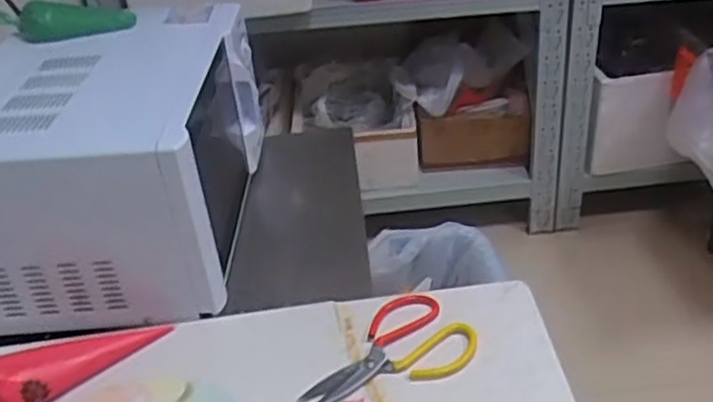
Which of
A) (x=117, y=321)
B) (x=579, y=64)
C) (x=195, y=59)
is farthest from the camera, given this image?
(x=579, y=64)

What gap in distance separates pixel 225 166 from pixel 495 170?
1.095m

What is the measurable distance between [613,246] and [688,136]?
61.0 cm

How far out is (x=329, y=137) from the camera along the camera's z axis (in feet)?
4.140

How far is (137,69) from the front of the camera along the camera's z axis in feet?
3.176

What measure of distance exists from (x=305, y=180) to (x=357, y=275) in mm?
181

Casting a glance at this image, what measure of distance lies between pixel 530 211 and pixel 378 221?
489mm

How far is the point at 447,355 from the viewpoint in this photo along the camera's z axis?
83.1 centimetres

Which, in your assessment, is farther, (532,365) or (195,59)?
(195,59)

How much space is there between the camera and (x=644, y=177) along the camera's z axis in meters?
2.189

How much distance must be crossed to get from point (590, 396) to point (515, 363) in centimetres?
106.3

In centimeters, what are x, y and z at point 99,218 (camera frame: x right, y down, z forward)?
(-28.4, 1.8, 83.1)

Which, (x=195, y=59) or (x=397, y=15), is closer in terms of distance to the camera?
(x=195, y=59)

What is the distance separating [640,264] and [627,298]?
0.172 meters

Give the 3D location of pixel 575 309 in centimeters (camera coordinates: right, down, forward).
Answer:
(62.1, 30.8, 202.0)

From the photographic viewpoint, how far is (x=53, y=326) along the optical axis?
3.013 feet

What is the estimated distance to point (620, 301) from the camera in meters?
2.035

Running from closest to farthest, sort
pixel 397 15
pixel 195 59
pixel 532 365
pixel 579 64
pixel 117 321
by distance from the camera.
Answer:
pixel 532 365
pixel 117 321
pixel 195 59
pixel 397 15
pixel 579 64

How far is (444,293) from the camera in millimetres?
908

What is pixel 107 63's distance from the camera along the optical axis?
951mm

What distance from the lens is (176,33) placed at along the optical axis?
1038 mm

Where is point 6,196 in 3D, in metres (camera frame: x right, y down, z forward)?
(-0.372, -0.006, 0.804)

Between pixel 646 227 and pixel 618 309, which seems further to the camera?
pixel 646 227
